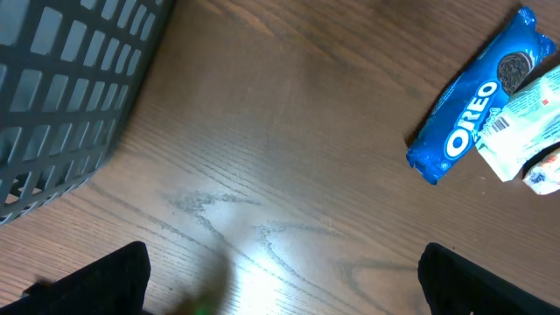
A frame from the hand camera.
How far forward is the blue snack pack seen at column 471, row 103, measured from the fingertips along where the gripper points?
Roughly 9 inches
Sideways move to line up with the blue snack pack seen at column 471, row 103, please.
8 inches right
